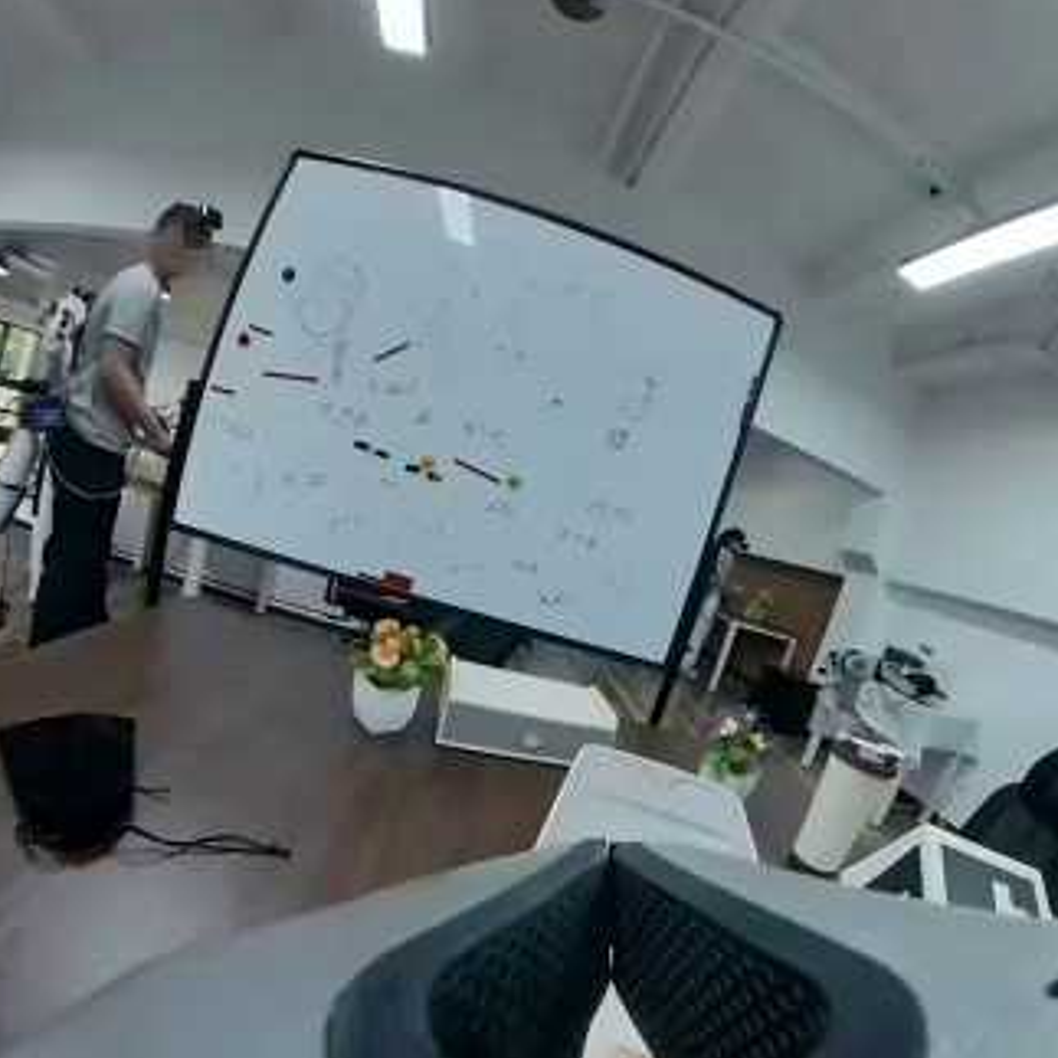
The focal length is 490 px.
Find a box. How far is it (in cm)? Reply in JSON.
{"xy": [506, 715], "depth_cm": 63.5}
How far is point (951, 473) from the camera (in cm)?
316.4
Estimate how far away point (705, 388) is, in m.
1.023
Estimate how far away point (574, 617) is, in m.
1.070
